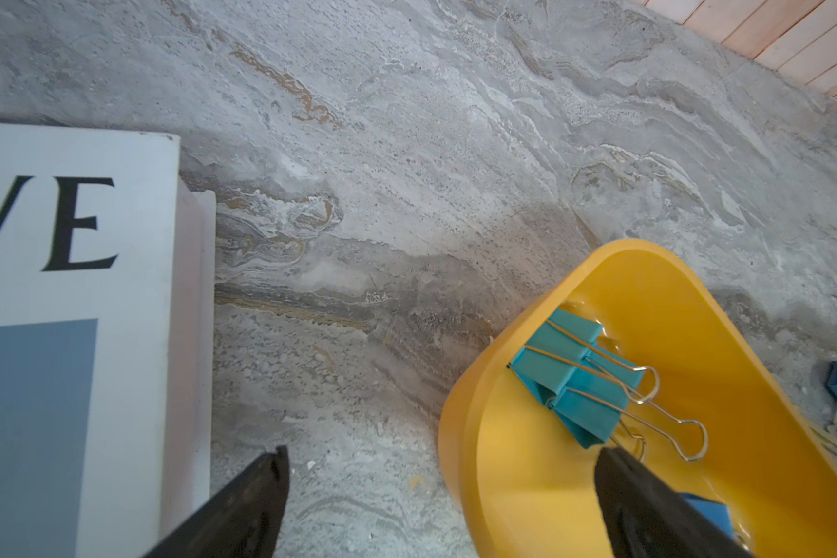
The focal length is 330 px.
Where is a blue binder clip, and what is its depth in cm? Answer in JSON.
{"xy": [578, 377], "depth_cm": 18.0}
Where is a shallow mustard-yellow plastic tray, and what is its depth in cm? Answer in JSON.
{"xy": [516, 469], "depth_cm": 17.5}
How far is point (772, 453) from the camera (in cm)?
16.7
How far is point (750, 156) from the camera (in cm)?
33.1
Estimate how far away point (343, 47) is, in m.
0.208
